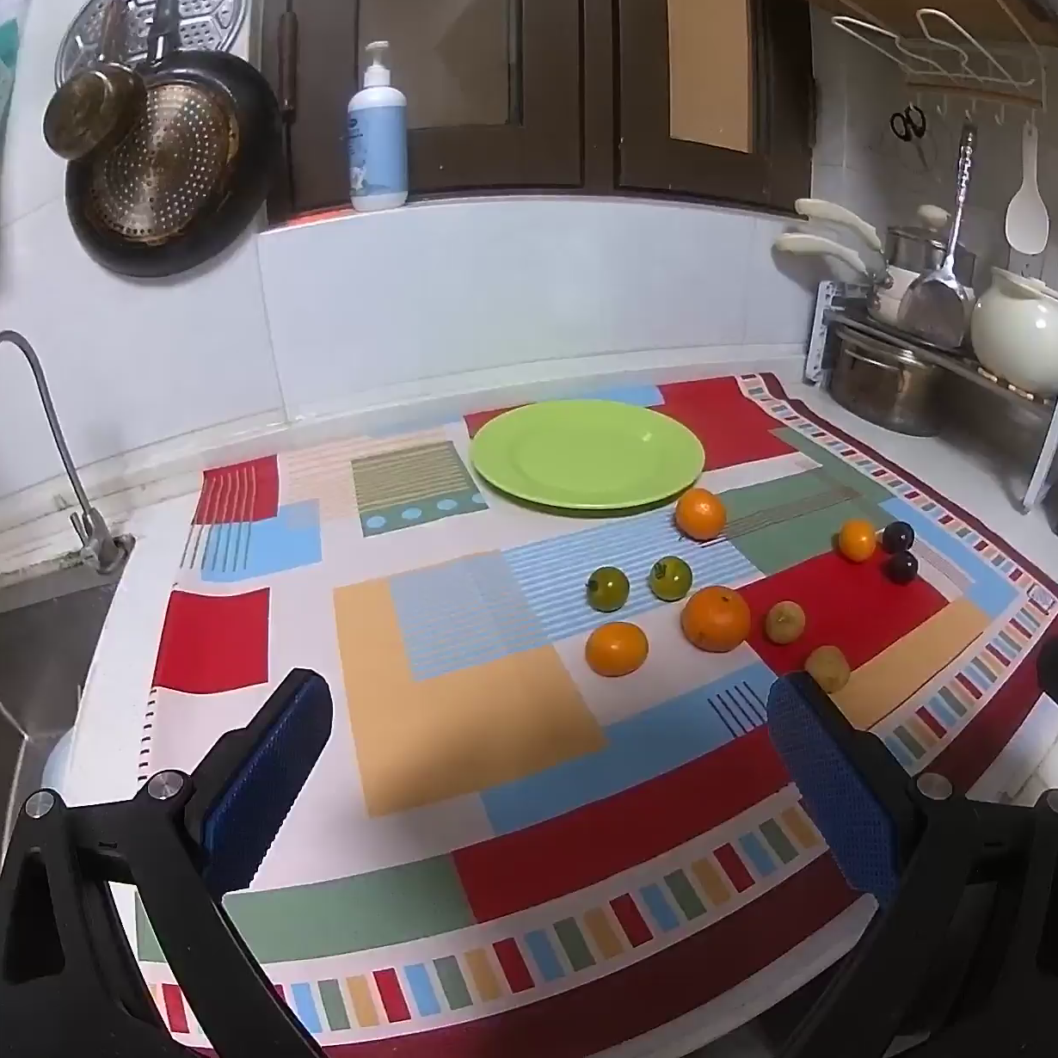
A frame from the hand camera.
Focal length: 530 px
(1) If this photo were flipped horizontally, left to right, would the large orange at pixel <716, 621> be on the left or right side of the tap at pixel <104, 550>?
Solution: left
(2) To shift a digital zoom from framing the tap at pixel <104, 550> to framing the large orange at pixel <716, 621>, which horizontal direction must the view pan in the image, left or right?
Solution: right
